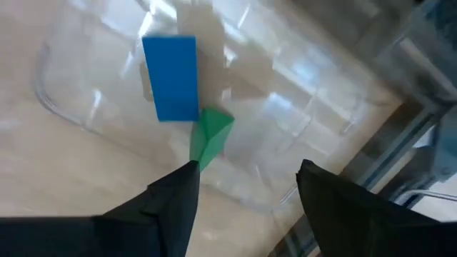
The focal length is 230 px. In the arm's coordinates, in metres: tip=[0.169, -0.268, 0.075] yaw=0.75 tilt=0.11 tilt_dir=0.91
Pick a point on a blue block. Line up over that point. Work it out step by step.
Blue block: pixel (171, 77)
Spot straight below the gripper: (232, 121)
Error right in the image: about -0.041 m
Error up in the image: about 0.037 m
Image right, in the arm's axes = (cos(yaw), sin(yaw)) = (cos(0.75), sin(0.75)) = (0.732, 0.682)
Image up, in the arm's axes = (-sin(yaw), cos(yaw)) = (-0.682, 0.732)
Move = error right * image right + error up * image up = -0.041 * (0.732, 0.682) + 0.037 * (-0.682, 0.732) = (-0.055, -0.001) m
Target = tip + move = (0.169, -0.268) + (-0.055, -0.001) = (0.114, -0.269) m
Length of the move = sqrt((-0.055)^2 + (-0.001)^2) = 0.055 m
Already lined up (within 0.02 m)? 0.055 >= 0.02, so no
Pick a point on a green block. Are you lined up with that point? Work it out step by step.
Green block: pixel (209, 135)
Spot straight below the gripper: (232, 121)
Error right in the image: about -0.018 m
Error up in the image: about -0.001 m
Image right, in the arm's axes = (cos(yaw), sin(yaw)) = (cos(0.75), sin(0.75)) = (0.732, 0.682)
Image up, in the arm's axes = (-sin(yaw), cos(yaw)) = (-0.682, 0.732)
Move = error right * image right + error up * image up = -0.018 * (0.732, 0.682) + (-0.001) * (-0.682, 0.732) = (-0.012, -0.013) m
Target = tip + move = (0.169, -0.268) + (-0.012, -0.013) = (0.157, -0.281) m
Length of the move = sqrt((-0.012)^2 + (-0.013)^2) = 0.018 m
Lined up (within 0.02 m)? 0.018 < 0.02, so yes
